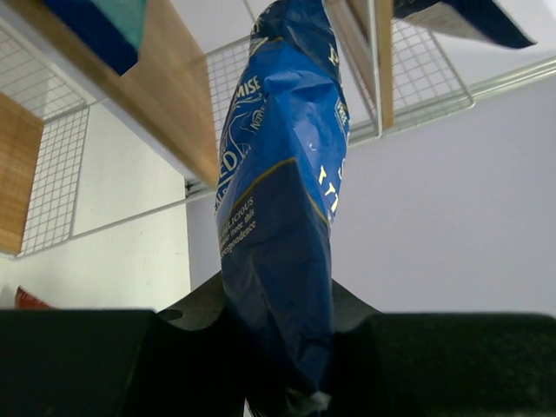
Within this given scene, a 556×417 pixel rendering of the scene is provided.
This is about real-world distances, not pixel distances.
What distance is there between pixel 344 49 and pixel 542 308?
1.828 ft

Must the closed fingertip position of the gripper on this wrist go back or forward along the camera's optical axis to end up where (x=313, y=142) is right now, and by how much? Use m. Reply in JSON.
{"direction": "back", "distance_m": 0.050}

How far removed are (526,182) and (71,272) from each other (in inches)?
31.25

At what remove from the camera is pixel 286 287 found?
75 millimetres

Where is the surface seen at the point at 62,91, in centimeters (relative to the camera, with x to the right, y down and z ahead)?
(-33.0, -18.2, 50.9)

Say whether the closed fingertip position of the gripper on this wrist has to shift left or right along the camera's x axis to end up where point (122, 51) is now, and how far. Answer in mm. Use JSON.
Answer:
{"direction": "left", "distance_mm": 75}

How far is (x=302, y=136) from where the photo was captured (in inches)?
3.77

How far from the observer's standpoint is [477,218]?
65.8 centimetres

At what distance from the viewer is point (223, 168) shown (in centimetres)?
10.9

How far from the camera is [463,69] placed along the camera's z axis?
686 millimetres

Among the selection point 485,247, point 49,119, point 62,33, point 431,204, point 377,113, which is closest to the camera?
point 62,33

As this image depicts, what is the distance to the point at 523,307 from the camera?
22.83 inches

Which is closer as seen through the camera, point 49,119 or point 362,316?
point 362,316

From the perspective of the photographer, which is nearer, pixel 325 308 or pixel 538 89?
pixel 325 308

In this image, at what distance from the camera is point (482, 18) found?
0.657 ft

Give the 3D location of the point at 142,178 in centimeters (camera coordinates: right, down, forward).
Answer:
(-26.7, -6.5, 66.1)

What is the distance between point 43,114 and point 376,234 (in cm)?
61.1

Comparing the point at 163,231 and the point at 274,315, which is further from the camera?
the point at 163,231

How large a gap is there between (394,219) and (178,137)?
560mm

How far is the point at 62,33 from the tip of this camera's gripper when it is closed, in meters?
0.151

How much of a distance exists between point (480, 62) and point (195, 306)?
0.807 metres

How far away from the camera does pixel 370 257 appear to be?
0.697 metres

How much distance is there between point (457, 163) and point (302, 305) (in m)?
0.750

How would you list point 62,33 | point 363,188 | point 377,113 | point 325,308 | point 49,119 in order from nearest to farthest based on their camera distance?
1. point 325,308
2. point 62,33
3. point 377,113
4. point 49,119
5. point 363,188

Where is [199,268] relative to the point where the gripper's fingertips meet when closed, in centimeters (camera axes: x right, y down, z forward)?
(-18.3, 11.1, 63.2)

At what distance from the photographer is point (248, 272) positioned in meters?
0.082

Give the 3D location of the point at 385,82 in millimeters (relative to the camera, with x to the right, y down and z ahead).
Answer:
(74, -91, 237)
